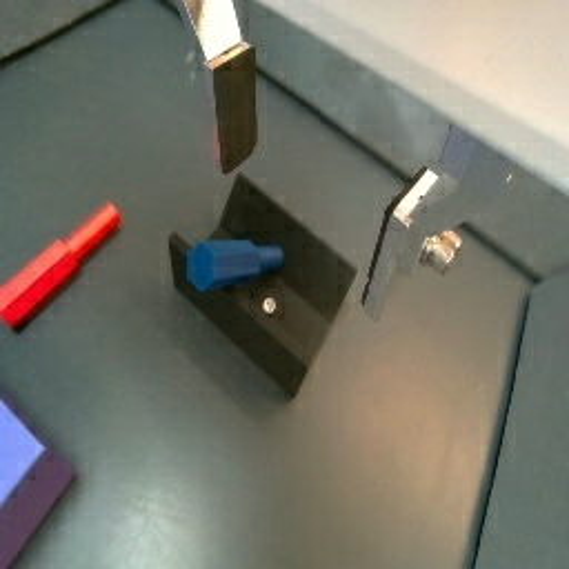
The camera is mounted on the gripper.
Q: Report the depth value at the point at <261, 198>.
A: 29.5 cm
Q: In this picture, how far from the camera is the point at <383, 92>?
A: 38.2 cm
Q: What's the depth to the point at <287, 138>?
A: 38.6 cm
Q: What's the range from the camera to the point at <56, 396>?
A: 23.8 cm
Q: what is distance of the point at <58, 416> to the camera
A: 23.3 cm
